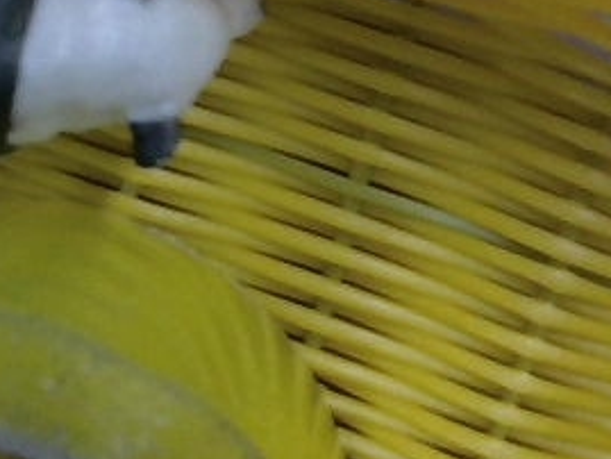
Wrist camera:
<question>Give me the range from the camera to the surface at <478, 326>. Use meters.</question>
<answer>0.175 meters</answer>
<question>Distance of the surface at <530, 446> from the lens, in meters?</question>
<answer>0.181 meters</answer>
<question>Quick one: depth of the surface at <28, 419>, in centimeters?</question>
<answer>12.1 centimeters</answer>
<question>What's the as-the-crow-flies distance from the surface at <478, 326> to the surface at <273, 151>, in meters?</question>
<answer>0.043 meters</answer>
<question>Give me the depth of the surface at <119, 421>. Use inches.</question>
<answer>4.8 inches</answer>
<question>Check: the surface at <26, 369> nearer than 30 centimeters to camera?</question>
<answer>Yes</answer>
